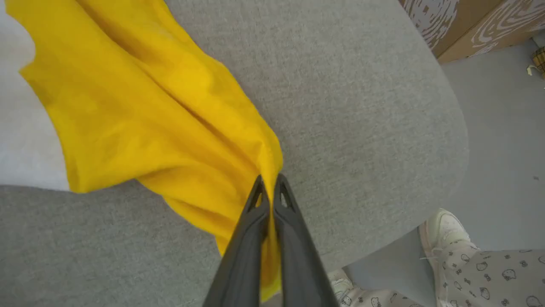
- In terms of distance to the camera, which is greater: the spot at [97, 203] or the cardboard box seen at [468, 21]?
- That's the cardboard box seen at [468, 21].
